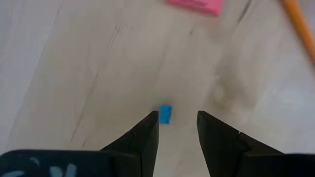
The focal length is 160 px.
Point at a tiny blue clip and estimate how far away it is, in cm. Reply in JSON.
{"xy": [166, 114], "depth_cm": 14.4}
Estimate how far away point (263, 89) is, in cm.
15.2
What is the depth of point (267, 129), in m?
0.155
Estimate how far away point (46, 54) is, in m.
0.132
